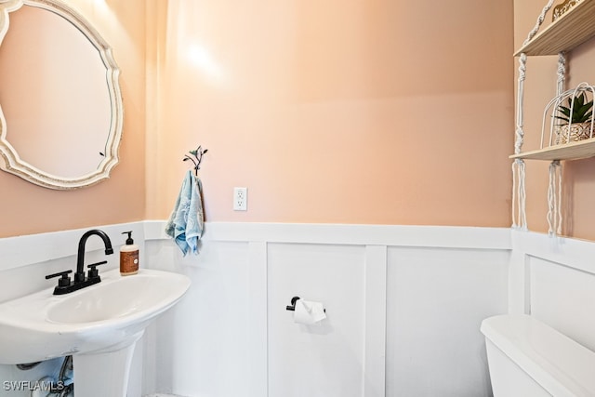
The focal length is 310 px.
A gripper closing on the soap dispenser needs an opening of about 7.1 cm.
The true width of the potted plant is 11.0 cm.
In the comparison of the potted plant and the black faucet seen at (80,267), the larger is the black faucet.
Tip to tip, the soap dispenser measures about 17.1 cm.
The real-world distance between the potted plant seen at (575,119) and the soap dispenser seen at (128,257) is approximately 159.5 cm.
